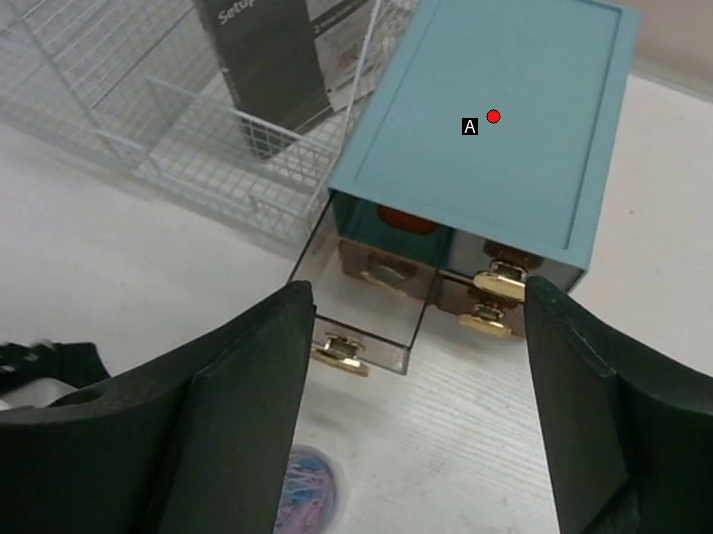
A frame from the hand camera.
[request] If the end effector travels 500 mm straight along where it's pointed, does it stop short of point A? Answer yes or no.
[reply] No.
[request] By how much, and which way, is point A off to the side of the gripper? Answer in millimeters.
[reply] 43 mm right.
